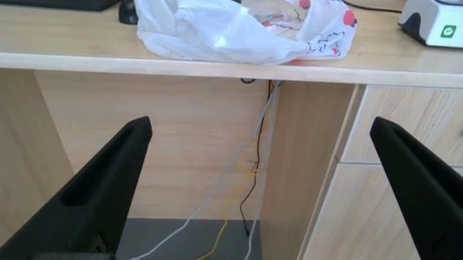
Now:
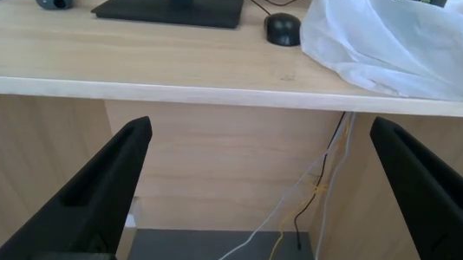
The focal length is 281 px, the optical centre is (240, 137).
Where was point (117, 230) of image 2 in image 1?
on the gripper
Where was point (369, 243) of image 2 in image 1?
[281, 222]
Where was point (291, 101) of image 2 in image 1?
[91, 66]
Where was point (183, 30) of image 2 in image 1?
[48, 13]
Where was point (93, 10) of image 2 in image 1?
out of view
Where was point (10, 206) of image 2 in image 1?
out of view
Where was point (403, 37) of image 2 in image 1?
[170, 5]
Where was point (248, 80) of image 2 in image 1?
[59, 49]
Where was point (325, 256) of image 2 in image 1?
[263, 241]
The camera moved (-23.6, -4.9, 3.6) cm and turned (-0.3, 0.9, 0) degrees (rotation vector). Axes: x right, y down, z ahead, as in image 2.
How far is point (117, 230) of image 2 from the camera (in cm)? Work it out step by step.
Same point in image 1: it moves with the camera, so can't triangulate
Estimated depth ≈ 9.4 cm
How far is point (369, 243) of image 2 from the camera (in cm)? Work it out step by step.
Same point in image 1: (281, 222)
Lens distortion: small
Without the rotation = (281, 222) rotated by (0.3, -0.9, 0) degrees = (276, 220)
Shift in x = 276 - 369 = -93 px
Pixels from centre = 276 - 240 = 36 px
Depth = (focal length · move right - pixels from centre · move ahead) / shift = (281 · (-23.6) - 36 · 3.6) / (-93) = (-6631.6 - 129.6) / (-93) = -6761.2 / (-93) = 72.7 cm
